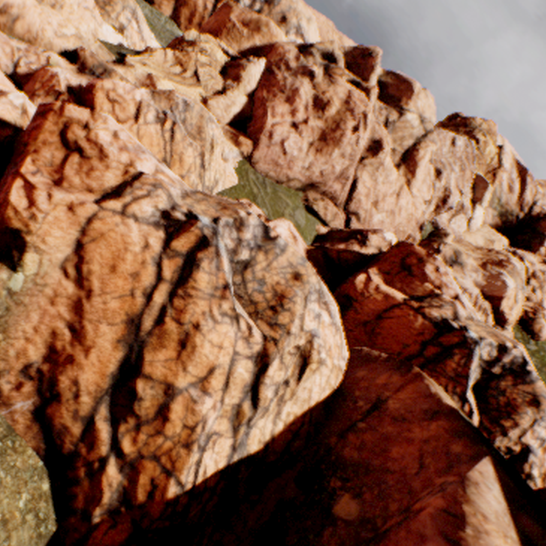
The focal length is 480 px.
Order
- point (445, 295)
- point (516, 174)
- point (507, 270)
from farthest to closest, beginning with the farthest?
point (516, 174)
point (507, 270)
point (445, 295)

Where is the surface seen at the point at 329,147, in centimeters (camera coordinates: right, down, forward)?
(261, -608, 2579)

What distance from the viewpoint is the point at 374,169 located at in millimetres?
28643

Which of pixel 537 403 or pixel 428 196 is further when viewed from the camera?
pixel 428 196

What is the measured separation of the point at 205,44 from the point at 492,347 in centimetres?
1988

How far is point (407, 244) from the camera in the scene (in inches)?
897

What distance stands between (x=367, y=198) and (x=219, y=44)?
463 inches

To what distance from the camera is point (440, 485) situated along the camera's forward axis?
1139 cm

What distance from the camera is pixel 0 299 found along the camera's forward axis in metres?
10.4

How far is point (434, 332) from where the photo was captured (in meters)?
19.5

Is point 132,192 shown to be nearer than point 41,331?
No

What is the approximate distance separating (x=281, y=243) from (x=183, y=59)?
15194 millimetres

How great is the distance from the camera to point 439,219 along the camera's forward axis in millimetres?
37703

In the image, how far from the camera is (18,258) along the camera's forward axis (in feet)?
35.5

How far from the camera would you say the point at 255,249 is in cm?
1419

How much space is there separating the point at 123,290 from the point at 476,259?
30.0m

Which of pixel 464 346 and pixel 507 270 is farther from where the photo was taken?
pixel 507 270

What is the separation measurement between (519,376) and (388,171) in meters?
14.1

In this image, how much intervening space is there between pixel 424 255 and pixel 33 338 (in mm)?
16959

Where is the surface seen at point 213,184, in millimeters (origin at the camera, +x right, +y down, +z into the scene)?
(-2791, -3810, 21884)

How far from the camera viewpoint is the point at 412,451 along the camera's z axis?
13.5 metres

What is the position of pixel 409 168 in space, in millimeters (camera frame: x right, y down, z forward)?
(7715, -5889, 30972)

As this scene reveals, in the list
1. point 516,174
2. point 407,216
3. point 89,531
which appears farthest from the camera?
point 516,174
